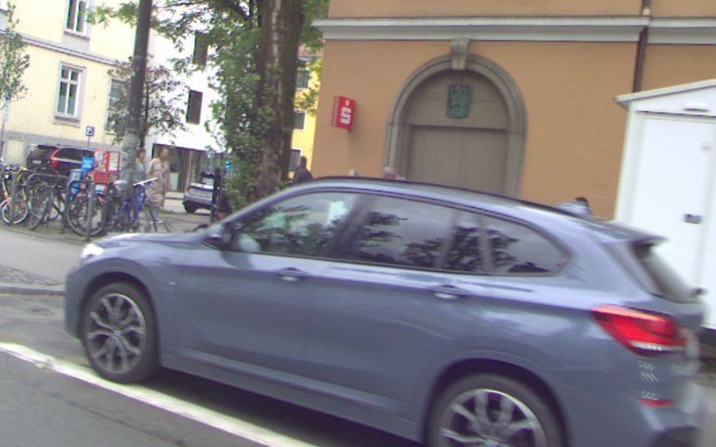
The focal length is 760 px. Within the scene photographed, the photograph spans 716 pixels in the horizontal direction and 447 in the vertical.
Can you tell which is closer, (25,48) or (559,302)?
(559,302)

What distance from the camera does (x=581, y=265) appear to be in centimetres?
407

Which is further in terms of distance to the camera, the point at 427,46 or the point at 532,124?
the point at 427,46

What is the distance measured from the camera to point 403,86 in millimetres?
16663

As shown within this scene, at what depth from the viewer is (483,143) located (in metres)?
16.6

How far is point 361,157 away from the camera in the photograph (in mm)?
17109

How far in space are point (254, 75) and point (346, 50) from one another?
699cm

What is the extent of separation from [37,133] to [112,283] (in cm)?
2956

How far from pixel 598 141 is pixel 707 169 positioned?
284 inches

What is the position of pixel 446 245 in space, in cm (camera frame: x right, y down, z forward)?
(49, 12, 431)

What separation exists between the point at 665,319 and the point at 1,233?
10.5 m

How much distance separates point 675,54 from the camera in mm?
14347

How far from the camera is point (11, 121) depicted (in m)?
30.9

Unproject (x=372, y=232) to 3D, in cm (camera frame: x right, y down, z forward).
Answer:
(8, 5, 465)

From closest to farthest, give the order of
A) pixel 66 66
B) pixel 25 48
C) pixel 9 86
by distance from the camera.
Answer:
pixel 9 86
pixel 25 48
pixel 66 66

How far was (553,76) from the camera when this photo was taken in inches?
597

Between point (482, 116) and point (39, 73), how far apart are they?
23.2m

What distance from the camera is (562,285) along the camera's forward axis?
403 centimetres

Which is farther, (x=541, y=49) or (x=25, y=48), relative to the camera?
(x=25, y=48)

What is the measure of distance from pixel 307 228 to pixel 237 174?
5109 mm

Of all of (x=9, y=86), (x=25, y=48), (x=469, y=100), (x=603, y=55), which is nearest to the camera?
(x=603, y=55)

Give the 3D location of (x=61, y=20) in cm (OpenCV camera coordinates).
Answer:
(-1311, -863, 3252)

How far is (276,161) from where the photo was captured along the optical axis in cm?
1089
